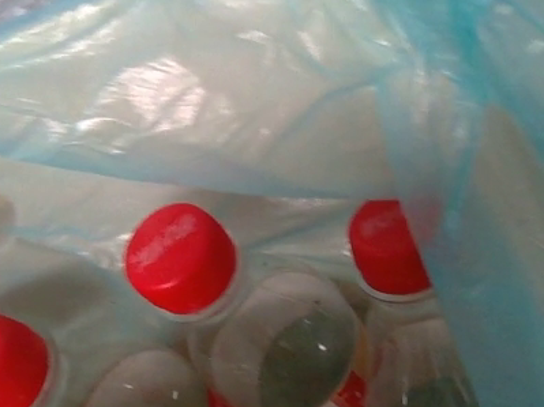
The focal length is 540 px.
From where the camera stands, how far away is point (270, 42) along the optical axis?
0.400ft

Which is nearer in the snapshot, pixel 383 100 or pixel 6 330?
pixel 383 100

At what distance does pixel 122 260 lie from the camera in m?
0.173

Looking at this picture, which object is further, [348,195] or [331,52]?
[348,195]

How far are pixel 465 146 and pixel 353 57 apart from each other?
31 mm

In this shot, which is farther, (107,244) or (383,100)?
(107,244)

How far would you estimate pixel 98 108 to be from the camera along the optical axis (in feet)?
0.439

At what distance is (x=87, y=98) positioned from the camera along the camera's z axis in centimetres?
13.2

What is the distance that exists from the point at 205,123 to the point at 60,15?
4.0 cm

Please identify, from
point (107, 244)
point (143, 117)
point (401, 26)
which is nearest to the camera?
point (401, 26)

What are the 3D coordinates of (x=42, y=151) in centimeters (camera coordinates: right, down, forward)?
(-6.0, -1.3, 14.1)

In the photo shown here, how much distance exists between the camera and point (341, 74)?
124 mm

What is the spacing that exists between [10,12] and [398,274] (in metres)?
0.114

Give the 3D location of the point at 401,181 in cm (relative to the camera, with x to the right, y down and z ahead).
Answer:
(3.3, -0.5, 13.7)

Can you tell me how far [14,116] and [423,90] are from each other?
96mm

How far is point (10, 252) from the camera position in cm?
15.8

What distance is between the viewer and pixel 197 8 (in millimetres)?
119

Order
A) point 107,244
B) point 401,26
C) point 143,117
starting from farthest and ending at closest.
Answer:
point 107,244
point 143,117
point 401,26

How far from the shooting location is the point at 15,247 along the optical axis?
15.8 centimetres

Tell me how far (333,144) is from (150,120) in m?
0.047

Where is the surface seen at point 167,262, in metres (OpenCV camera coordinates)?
(-0.028, 0.016, 0.144)

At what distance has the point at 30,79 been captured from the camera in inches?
4.98
